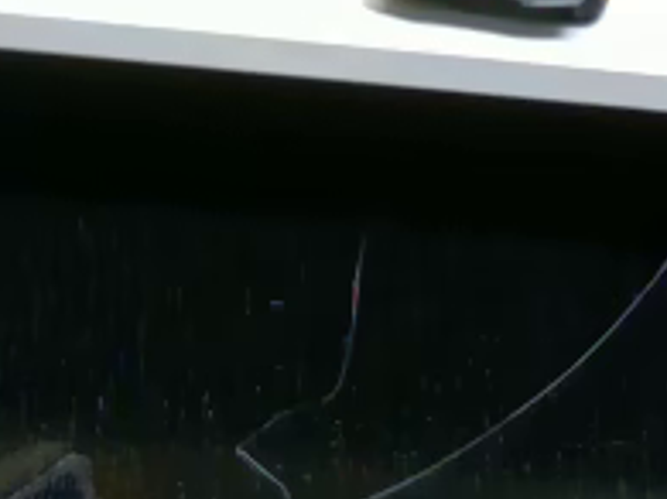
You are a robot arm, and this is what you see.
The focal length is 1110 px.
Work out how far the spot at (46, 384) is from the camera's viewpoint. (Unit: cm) 33.8 centimeters
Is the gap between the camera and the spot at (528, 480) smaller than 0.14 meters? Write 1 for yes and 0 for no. 0
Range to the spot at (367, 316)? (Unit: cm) 35.4 centimeters
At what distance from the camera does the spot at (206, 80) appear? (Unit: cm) 47.5 centimeters
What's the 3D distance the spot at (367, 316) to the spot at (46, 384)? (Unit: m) 0.093 meters
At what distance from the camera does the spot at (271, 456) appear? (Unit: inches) 12.2 inches
